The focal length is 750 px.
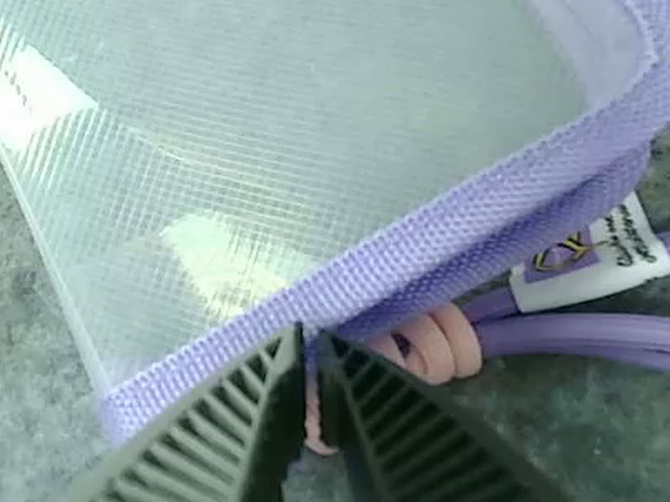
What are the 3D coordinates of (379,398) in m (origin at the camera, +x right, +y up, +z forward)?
(0.007, -0.022, 0.113)

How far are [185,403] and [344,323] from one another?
3.6 centimetres

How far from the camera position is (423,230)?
0.13 meters

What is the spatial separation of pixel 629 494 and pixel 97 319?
4.46 inches

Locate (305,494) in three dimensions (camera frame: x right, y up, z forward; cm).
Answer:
(-0.6, -4.8, 15.0)

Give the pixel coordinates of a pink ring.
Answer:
(423, 344)

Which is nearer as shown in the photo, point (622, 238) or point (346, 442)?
point (346, 442)

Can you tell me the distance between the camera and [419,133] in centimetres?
16.5

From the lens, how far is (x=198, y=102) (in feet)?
0.57

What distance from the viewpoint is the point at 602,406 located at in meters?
0.15

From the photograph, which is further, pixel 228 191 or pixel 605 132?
pixel 228 191

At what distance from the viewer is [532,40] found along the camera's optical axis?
0.548 ft

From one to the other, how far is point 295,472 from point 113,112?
91mm

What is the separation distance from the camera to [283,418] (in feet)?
0.36

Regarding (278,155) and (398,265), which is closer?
(398,265)

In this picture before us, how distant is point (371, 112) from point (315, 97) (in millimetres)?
14

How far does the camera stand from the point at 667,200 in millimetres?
155

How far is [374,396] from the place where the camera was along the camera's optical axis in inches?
4.42
